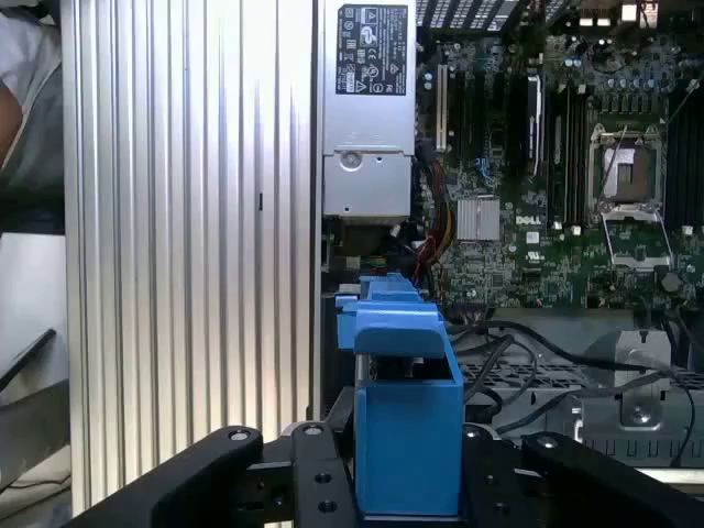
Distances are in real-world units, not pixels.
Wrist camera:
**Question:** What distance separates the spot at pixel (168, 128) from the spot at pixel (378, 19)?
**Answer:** 267 millimeters

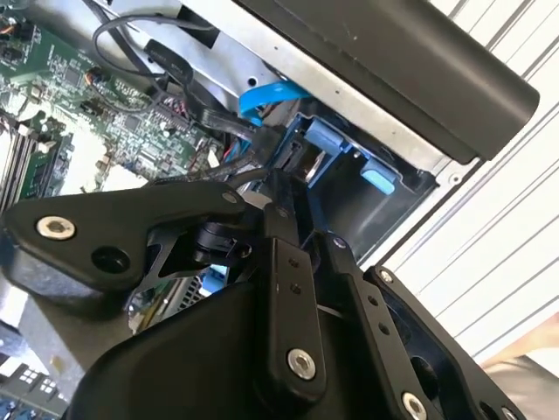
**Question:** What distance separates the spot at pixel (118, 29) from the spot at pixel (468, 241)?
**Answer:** 366 millimeters

